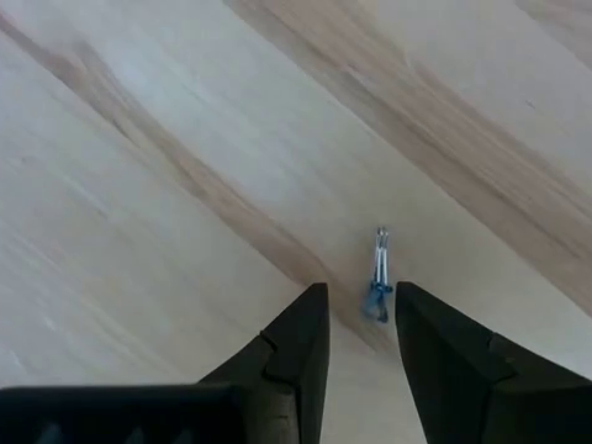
Q1. Depth to the spot at (570, 196), please. Answer in m.
A1. 0.101

Q2. Tell me how far into the scene the spot at (302, 151) sits, measured from the camera. Answer in m.
A2. 0.113

Q3. I want to know how far the spot at (242, 338) is from the camera. Answer in m.
A3. 0.122

